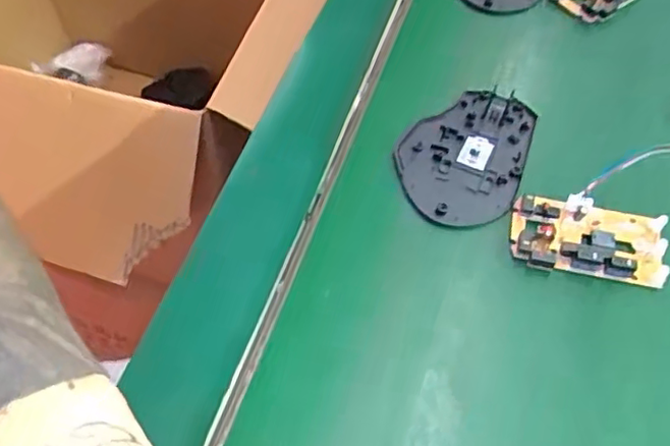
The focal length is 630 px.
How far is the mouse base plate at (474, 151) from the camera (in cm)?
38.2
